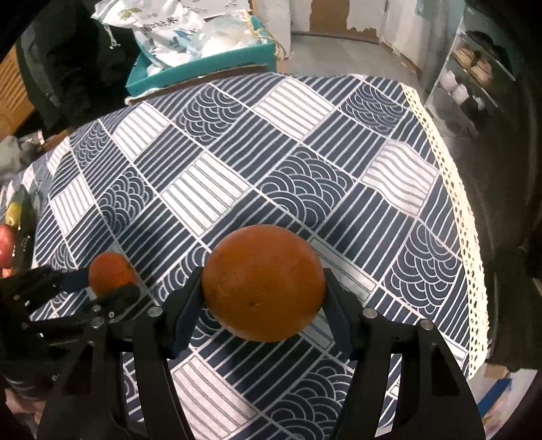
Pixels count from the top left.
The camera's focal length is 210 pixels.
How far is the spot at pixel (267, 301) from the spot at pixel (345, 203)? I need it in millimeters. It comes to 134 mm.
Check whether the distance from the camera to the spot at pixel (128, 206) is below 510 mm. yes
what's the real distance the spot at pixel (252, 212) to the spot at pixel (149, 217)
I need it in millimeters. That's roughly 112 mm.
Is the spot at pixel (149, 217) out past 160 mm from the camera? yes
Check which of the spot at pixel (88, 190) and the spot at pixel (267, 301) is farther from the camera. The spot at pixel (88, 190), I'd say.
